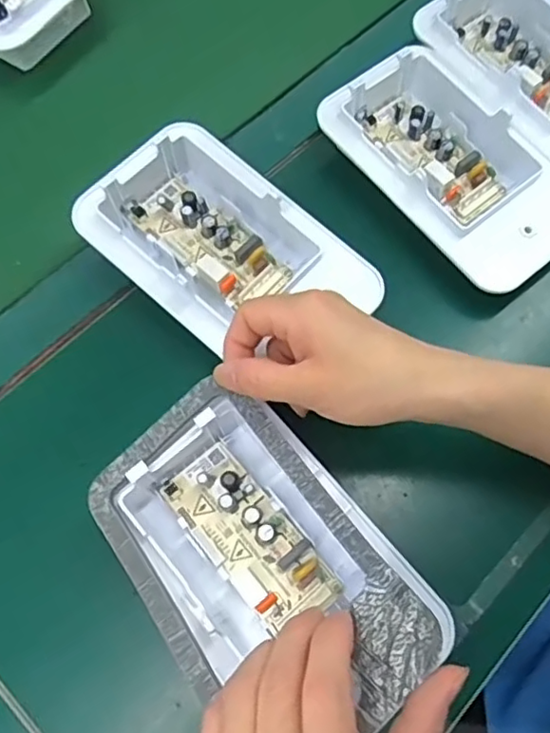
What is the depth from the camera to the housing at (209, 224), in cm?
36.2
